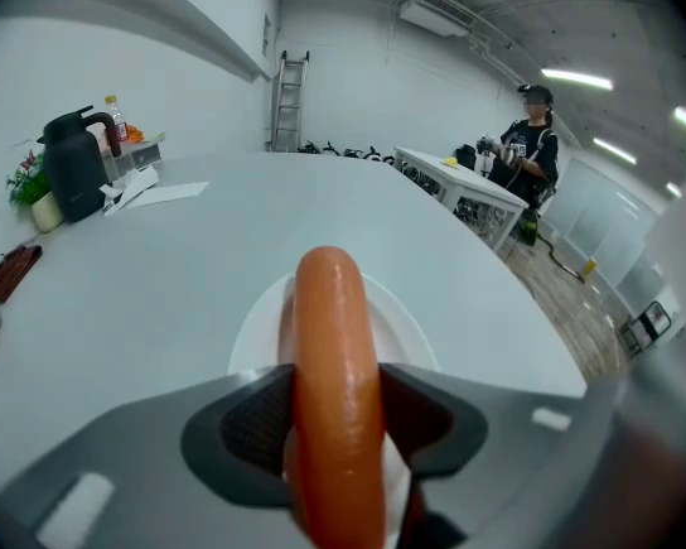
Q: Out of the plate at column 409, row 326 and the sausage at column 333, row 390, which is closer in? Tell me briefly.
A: The sausage, by the look of it.
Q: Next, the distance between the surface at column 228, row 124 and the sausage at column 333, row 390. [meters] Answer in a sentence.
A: I get 1.961m.
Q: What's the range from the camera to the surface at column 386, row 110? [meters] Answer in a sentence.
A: I'd say 2.431m.
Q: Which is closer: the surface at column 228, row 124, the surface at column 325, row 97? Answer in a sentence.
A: I'd say the surface at column 228, row 124.
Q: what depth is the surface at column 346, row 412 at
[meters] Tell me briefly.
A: 0.070m from the camera.
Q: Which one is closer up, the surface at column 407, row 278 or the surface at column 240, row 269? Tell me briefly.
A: Going with the surface at column 240, row 269.
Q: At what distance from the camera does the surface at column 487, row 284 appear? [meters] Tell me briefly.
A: Approximately 0.208m.
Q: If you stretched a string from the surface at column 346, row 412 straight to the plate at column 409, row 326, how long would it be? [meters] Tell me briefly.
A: 0.083m
